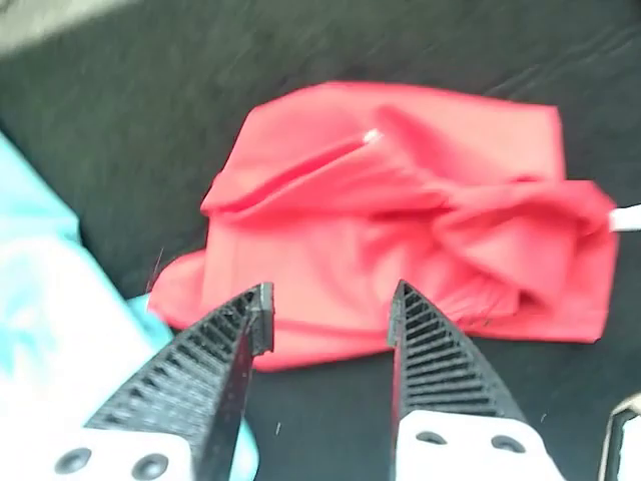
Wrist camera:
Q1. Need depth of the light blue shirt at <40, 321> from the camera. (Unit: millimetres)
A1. The light blue shirt at <40, 321> sits about 272 millimetres away.

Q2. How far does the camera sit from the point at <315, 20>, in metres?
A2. Estimated at 0.264 metres.

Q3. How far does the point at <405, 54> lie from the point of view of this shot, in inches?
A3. 10.3 inches or so.

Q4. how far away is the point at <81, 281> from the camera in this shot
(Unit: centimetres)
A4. Approximately 26.8 centimetres.

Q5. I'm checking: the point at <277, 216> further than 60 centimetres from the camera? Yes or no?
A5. No.

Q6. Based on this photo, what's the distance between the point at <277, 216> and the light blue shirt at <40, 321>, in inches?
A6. Estimated: 6.1 inches.

